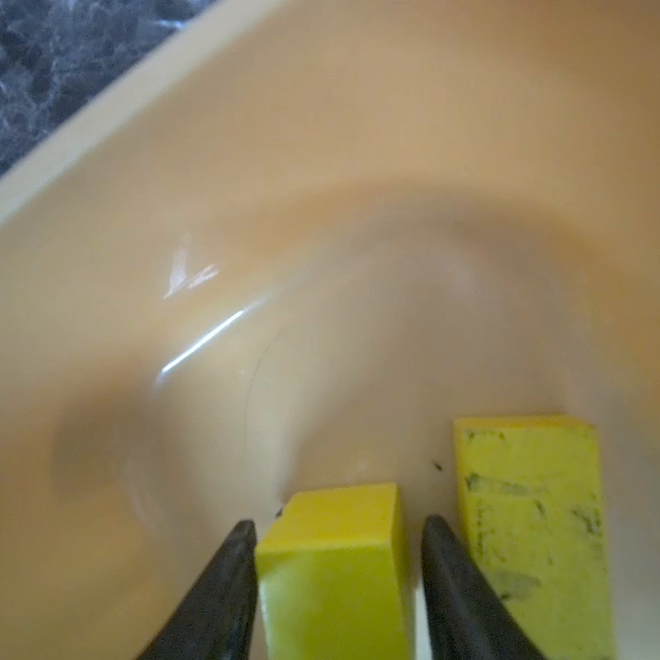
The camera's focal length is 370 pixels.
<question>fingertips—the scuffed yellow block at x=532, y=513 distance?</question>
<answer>Approximately 4.6 centimetres</answer>
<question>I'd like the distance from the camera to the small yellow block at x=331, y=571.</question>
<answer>Approximately 7.6 centimetres</answer>
